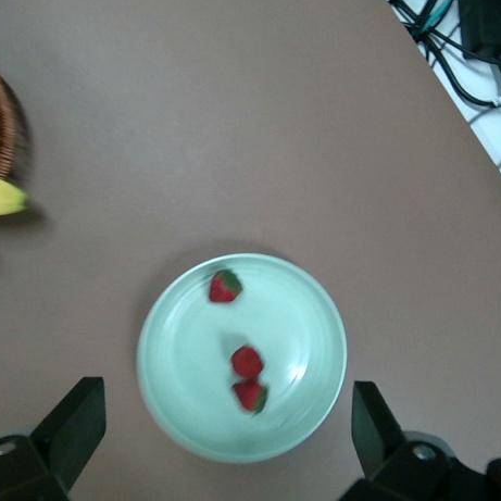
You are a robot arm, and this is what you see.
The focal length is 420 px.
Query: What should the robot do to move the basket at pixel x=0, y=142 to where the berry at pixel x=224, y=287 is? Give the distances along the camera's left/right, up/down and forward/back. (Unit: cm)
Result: 20.1 cm right, then 13.2 cm down, then 2.1 cm forward
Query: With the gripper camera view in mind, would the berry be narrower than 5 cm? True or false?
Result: true
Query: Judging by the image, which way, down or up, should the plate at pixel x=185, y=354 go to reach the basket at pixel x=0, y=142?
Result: up
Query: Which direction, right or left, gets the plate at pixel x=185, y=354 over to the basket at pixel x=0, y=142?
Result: left
